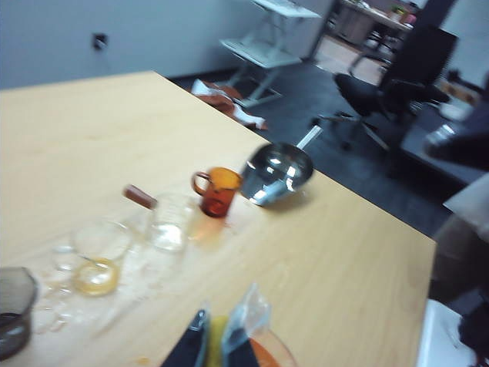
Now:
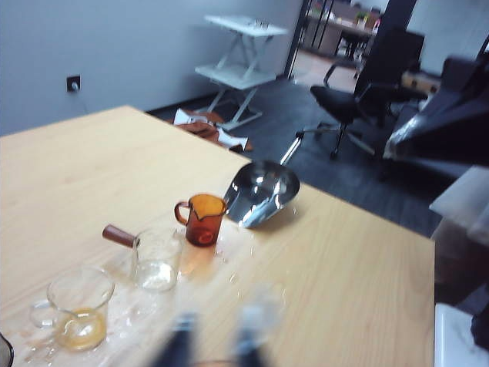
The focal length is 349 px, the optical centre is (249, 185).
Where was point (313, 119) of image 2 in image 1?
[332, 106]
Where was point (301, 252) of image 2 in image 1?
[306, 235]
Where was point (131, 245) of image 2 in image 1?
[148, 206]
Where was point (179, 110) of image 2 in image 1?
[197, 81]
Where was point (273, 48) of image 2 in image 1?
[303, 31]
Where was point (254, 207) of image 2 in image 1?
[266, 186]
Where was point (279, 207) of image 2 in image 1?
[291, 189]
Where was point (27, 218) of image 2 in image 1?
[52, 168]
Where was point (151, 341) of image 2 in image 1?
[159, 295]
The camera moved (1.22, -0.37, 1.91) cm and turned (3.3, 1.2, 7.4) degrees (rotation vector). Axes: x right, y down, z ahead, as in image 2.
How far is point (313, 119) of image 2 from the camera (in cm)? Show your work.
Match in image 1: (332, 106)
Lens distortion: small
Corrected for the turn = (332, 106) rotated by (-3.3, -1.2, -7.4) degrees = (314, 118)
Parallax in x = 314 - 313 = 1 px, too small to triangulate
Depth by eye ≈ 359.2 cm
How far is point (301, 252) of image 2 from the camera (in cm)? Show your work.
Match in image 1: (306, 235)
Lens distortion: small
Corrected for the turn = (306, 235) rotated by (-3.3, -1.2, -7.4) degrees = (306, 248)
Parallax in x = 306 - 301 = 5 px, too small to triangulate
Depth by eye ≈ 57.1 cm
